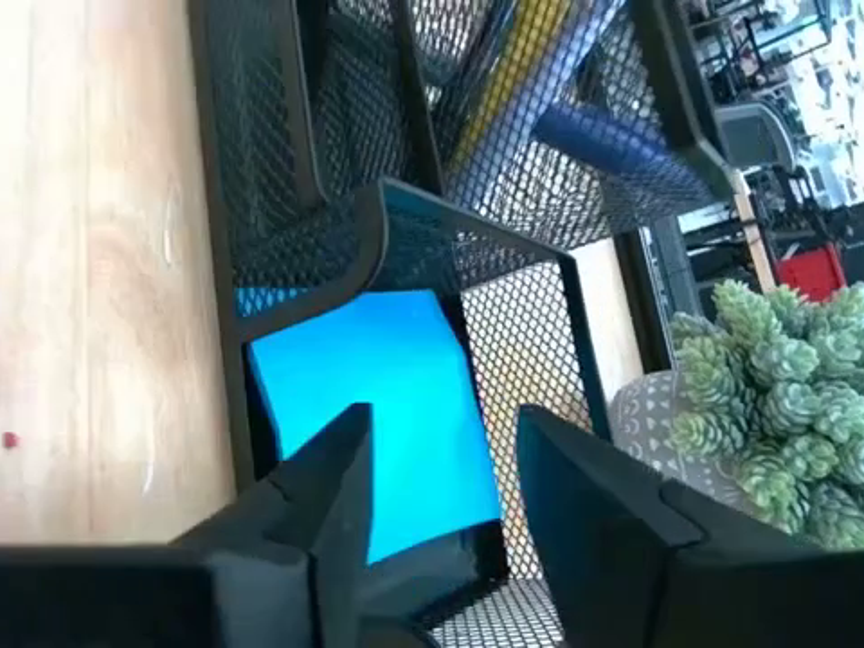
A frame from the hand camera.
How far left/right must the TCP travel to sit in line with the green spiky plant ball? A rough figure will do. right 16 centimeters
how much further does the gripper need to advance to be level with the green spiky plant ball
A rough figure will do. ~12 centimeters
